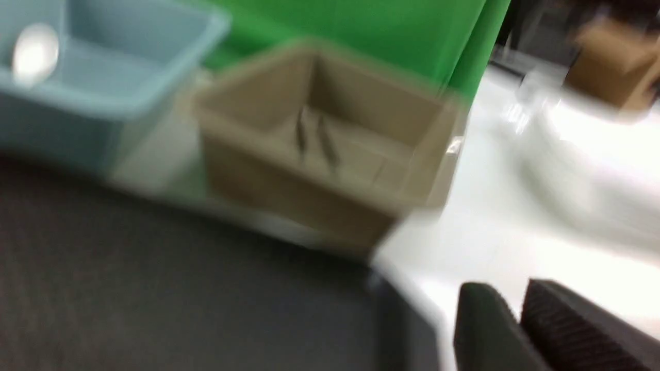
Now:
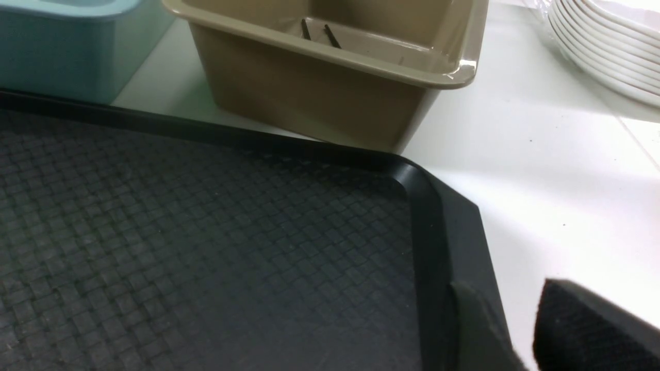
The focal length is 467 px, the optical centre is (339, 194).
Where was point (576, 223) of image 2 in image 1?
hidden
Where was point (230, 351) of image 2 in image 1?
out of view
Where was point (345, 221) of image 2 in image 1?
[314, 323]
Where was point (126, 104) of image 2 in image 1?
[124, 176]
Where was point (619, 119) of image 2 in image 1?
[570, 244]
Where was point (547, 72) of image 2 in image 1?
[512, 189]
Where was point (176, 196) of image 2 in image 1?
[159, 280]
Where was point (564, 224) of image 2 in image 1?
hidden
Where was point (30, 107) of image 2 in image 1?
[32, 171]
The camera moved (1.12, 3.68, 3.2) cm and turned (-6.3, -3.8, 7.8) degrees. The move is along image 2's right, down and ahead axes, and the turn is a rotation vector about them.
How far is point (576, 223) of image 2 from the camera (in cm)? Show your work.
Match in image 1: hidden, so can't triangulate
Depth by eye ≈ 34.6 cm
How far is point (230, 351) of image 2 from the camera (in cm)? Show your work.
Match in image 1: out of view, so can't triangulate
Depth by eye ≈ 22.9 cm
